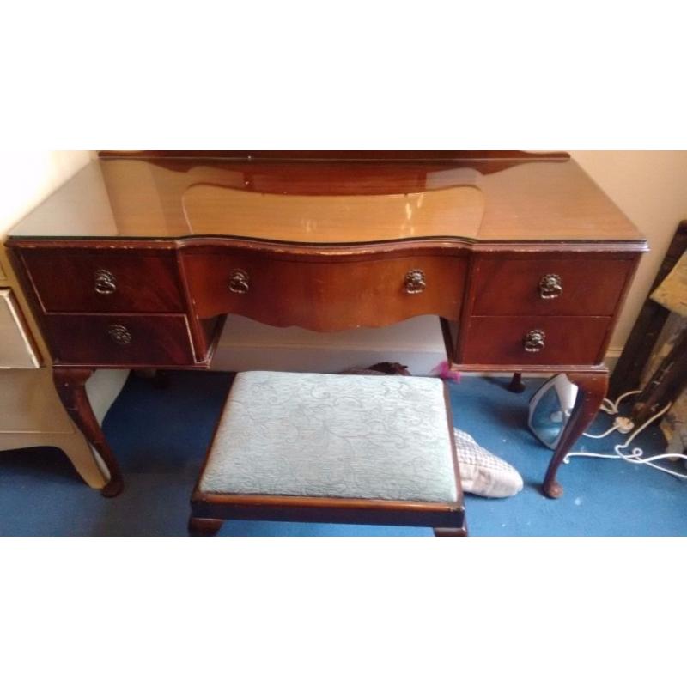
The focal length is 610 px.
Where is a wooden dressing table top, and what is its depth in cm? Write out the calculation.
Pixel: (332, 198)
Edge pixels: (23, 220), (620, 211)
Size in the image = sqrt((620 - 23)^2 + (220 - 211)^2) = 597 px
Physical size: about 127.1 cm
Distance = focal length * physical size / size in the image = 610 * 127.1 / 597 = 129.9 cm
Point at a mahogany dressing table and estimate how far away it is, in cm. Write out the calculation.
Pixel: (328, 263)
Edge pixels: (15, 263), (637, 263)
Size in the image = 637 - 15 = 622 px
Physical size: about 124.7 cm
Distance = focal length * physical size / size in the image = 610 * 124.7 / 622 = 122.3 cm
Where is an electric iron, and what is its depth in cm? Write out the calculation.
Pixel: (551, 410)
Edge pixels: (542, 442), (562, 374)
Size in the image = sqrt((562 - 542)^2 + (442 - 374)^2) = 71 px
Physical size: about 19.9 cm
Distance = focal length * physical size / size in the image = 610 * 19.9 / 71 = 171.0 cm
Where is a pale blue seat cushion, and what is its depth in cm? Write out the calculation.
Pixel: (333, 439)
Edge pixels: (215, 436), (449, 439)
Size in the image = sqrt((449 - 215)^2 + (439 - 436)^2) = 234 px
Physical size: about 46.0 cm
Distance = focal length * physical size / size in the image = 610 * 46.0 / 234 = 119.9 cm
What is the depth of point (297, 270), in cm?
116.8
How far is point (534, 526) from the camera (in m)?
1.536
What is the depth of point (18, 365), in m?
1.352
